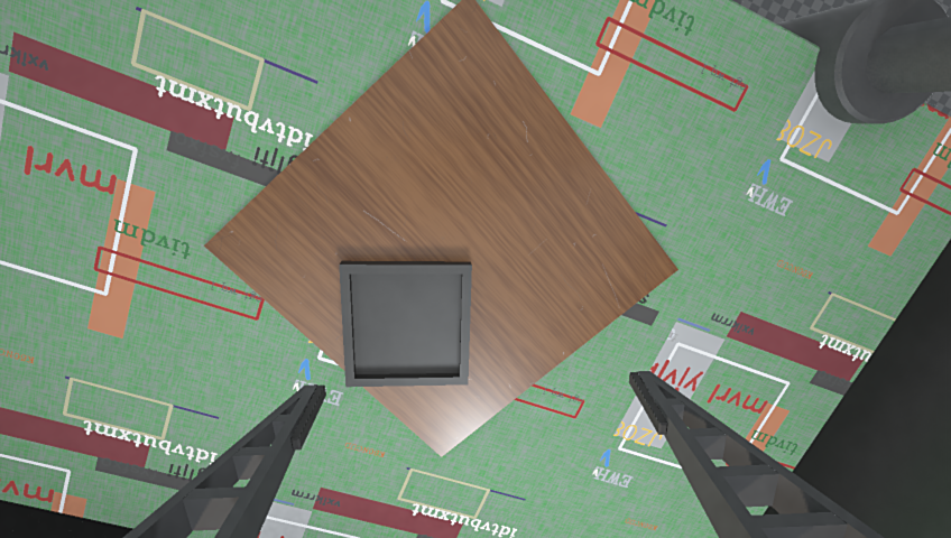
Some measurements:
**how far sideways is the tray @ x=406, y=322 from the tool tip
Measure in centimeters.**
5.3 cm left

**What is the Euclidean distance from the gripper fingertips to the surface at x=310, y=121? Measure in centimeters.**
26.7 cm

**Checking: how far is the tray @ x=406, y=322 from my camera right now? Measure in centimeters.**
39.8 cm

